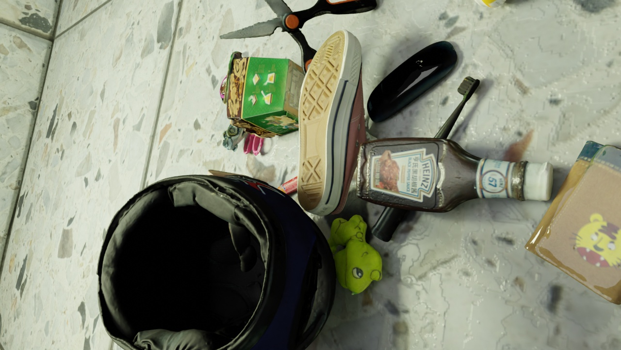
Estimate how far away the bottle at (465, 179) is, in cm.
46.7
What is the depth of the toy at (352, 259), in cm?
56.7
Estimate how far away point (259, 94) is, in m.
0.638
